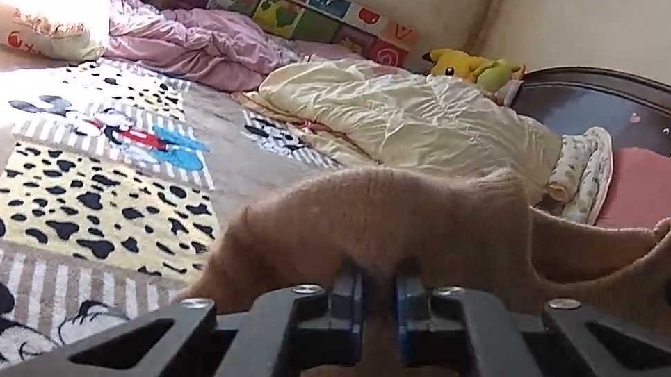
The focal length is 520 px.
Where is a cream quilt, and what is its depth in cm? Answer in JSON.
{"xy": [412, 123], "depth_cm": 124.3}
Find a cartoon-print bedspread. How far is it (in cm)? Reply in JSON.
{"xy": [99, 200], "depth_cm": 57.6}
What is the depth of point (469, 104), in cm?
137.4
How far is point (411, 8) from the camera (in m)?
2.130
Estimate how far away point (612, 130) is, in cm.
148.4
